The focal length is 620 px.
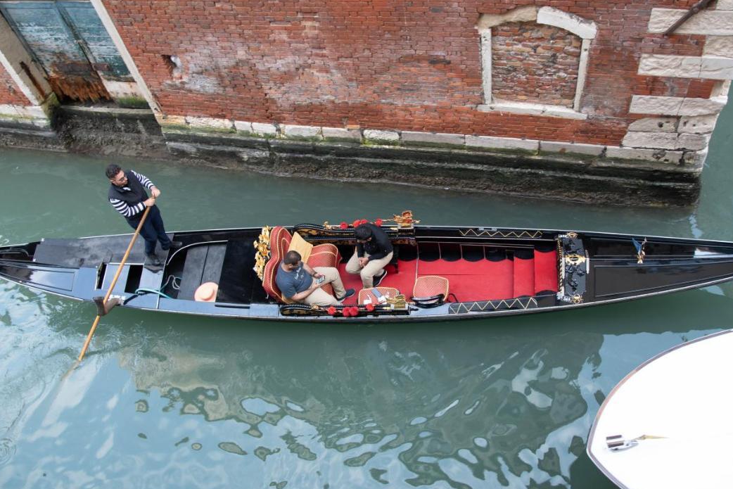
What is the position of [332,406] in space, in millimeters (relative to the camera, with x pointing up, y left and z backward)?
(-1522, 319, -5841)

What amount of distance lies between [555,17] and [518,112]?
1220 mm

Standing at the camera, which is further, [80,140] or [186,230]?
[80,140]

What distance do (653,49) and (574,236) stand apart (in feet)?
5.99

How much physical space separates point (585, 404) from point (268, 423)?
2899mm

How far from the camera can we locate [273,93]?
7.19 metres

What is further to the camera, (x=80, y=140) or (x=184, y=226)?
(x=80, y=140)

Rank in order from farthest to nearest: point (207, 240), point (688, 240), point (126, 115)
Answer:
point (126, 115)
point (207, 240)
point (688, 240)

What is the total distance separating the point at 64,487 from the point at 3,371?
1.55 metres

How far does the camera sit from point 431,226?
6.31 meters

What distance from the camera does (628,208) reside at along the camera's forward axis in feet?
22.5

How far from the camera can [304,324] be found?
6303 mm

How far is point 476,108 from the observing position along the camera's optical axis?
21.6ft

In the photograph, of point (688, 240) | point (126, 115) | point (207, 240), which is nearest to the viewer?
point (688, 240)

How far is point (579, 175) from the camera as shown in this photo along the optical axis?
681cm

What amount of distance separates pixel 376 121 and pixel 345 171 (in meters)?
0.89

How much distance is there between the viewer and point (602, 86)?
5948 mm

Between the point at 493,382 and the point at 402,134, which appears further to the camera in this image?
the point at 402,134

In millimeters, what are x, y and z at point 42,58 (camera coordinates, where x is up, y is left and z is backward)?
(2529, 4405, -8443)

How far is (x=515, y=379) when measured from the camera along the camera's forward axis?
5.76 m

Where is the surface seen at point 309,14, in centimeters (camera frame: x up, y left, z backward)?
(231, 57, -615)

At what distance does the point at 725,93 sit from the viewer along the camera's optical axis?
5.73m

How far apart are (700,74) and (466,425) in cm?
383
